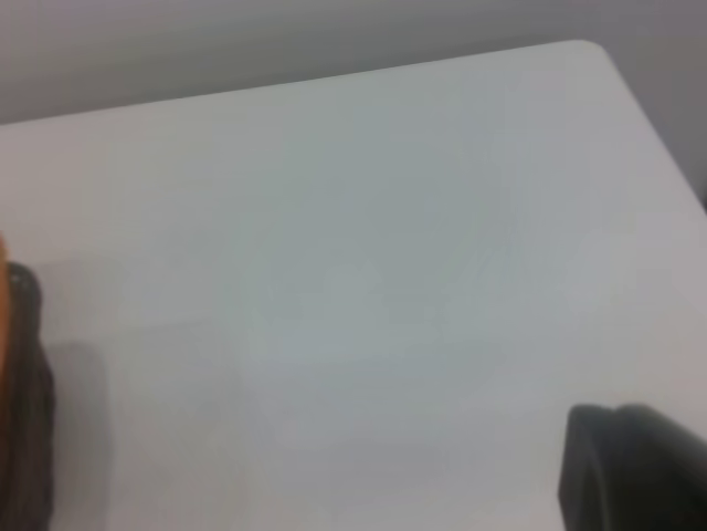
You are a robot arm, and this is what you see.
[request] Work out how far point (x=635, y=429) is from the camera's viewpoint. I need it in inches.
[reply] Around 4.4 inches.
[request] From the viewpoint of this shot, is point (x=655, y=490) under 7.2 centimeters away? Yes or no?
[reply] No.
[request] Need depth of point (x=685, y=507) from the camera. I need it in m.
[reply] Around 0.089 meters.
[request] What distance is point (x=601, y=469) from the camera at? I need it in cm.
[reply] Around 10.2 centimeters.
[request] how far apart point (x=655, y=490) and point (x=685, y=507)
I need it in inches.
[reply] Around 0.2 inches.
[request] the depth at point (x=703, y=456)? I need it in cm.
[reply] Around 10.2 centimeters.
